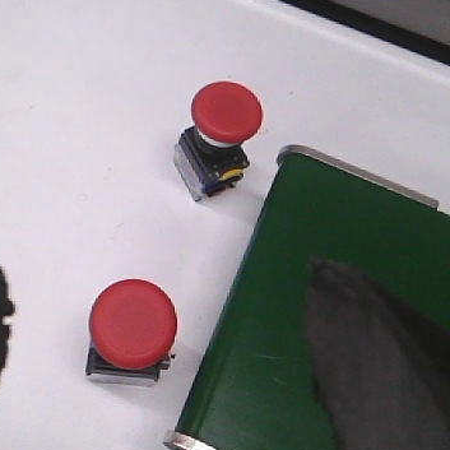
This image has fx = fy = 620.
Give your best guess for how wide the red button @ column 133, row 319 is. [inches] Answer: 1.5 inches wide.
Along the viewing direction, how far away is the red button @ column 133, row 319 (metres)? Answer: I'd estimate 0.269 metres.
